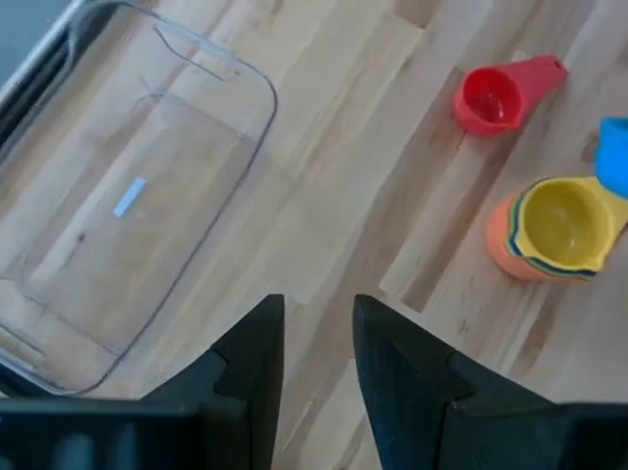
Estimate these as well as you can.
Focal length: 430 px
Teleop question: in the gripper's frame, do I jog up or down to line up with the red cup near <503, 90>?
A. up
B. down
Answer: A
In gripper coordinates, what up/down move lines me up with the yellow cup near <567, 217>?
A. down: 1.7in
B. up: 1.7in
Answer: A
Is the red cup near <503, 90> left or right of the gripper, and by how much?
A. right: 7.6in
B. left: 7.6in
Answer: A
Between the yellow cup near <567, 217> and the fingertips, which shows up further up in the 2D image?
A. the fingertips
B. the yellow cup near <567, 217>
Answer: B
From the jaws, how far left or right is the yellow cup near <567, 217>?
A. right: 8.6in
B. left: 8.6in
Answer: A
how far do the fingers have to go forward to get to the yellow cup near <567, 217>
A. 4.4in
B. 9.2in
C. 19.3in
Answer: B
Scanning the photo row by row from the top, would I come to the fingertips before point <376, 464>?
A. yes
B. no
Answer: A
